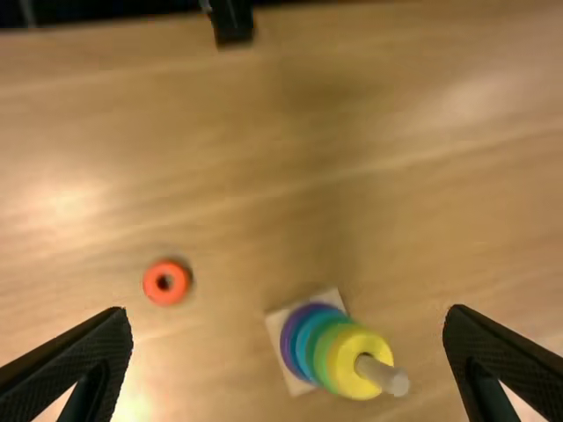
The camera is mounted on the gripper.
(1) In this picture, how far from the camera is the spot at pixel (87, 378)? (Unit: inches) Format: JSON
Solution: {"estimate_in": 2.6}
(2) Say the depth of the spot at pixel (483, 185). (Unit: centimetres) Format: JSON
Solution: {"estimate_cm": 46.3}
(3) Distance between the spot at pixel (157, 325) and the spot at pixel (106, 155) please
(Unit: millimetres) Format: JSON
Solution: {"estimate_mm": 187}
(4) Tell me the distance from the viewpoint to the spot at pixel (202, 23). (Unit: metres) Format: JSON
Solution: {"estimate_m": 0.419}
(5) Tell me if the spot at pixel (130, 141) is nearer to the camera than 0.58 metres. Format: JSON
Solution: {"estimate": true}
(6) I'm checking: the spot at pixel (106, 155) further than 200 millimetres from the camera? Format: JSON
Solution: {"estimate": true}
